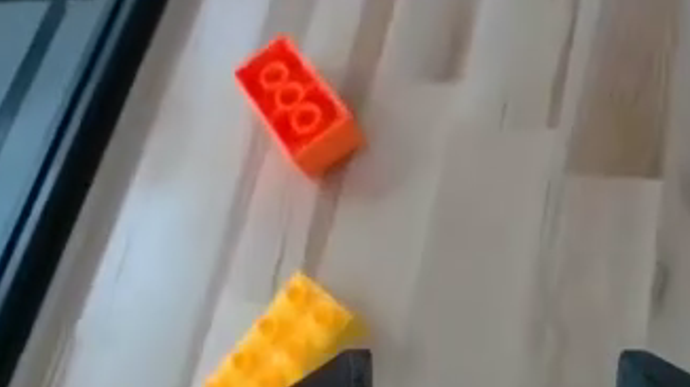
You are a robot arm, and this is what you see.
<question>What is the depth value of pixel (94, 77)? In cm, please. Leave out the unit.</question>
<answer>39.2</answer>
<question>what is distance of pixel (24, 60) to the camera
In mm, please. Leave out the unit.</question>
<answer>1879</answer>
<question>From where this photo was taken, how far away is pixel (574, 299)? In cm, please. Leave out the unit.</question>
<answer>24.6</answer>
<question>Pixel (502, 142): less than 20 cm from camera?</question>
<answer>no</answer>
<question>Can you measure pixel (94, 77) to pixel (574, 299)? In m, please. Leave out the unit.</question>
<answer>0.280</answer>
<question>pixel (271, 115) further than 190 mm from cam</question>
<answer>yes</answer>
